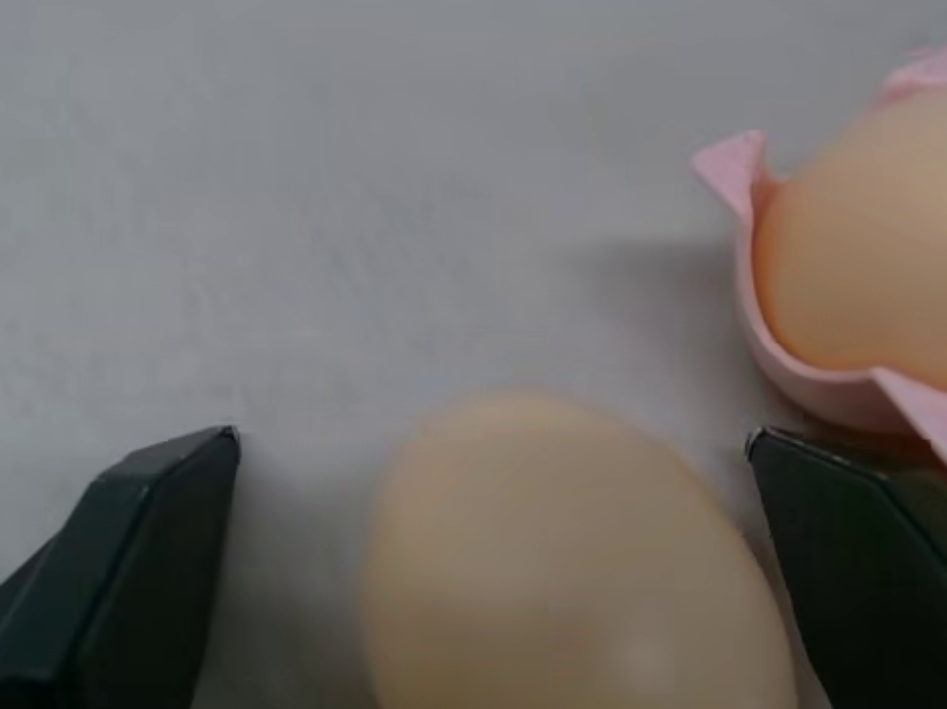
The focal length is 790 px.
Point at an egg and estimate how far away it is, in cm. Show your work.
Location: (576, 642)
Edge pixels: (363, 620), (783, 634)
Span in the image = √((783 - 363)² + (634 - 620)²) = 420 px
Actual span ≈ 4.2 cm
Depth = focal length · actual span / span in the image = 790 · 4.2 / 420 = 7.9 cm
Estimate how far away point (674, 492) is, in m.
0.082
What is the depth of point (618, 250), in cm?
12.5
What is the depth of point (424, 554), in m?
0.079
